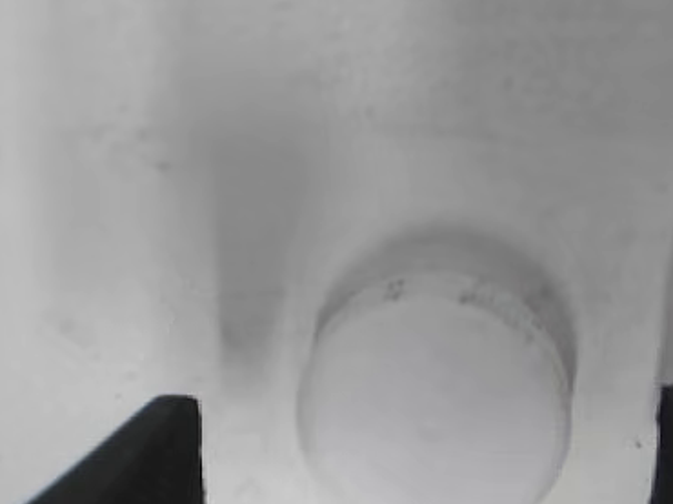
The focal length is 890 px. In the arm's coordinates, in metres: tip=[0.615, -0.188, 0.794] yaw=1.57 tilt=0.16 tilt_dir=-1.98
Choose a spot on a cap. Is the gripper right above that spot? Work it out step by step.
Cap: pixel (435, 401)
Where the gripper would land: (437, 430)
Gap right in the picture ~ 0.000 m
Gap up in the picture ~ 0.005 m
Picture right, in the arm's axes = (cos(yaw), sin(yaw)) = (cos(1.57), sin(1.57)) = (0.001, 1.000)
Picture up, in the arm's axes = (-sin(yaw), cos(yaw)) = (-1.000, 0.001)
Move = gap right * picture right + gap up * picture up = 0.000 * (0.001, 1.000) + 0.005 * (-1.000, 0.001) = (-0.005, 0.000) m
New position = tip + move = (0.615, -0.188) + (-0.005, 0.000) = (0.610, -0.188) m
Distance to move = sqrt((-0.005)**2 + 0.000**2) = 0.005 m
Lined up (within 0.02 m)? 0.005 < 0.02, so yes
